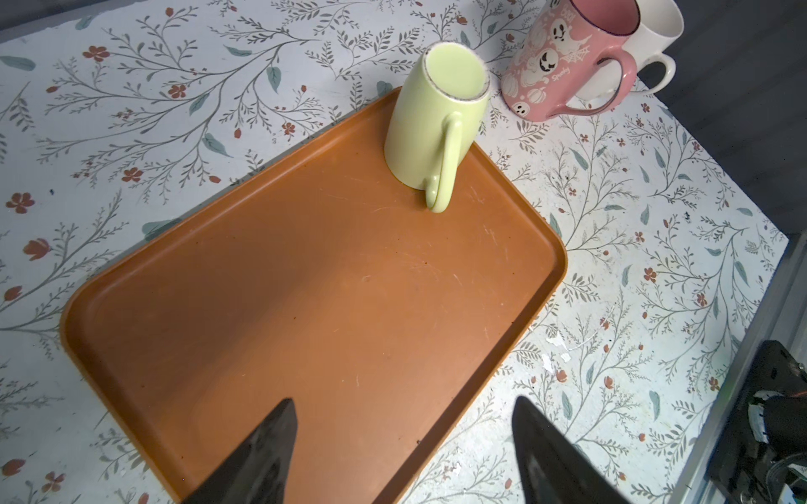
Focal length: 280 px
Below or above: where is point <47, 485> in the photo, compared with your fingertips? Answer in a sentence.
Point <47, 485> appears below the fingertips in the photo.
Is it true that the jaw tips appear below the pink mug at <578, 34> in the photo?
Yes.
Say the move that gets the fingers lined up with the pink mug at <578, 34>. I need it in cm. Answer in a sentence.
Jog 16.3 cm to the right and 13.9 cm up.
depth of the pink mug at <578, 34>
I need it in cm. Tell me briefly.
Roughly 26.3 cm from the viewpoint.
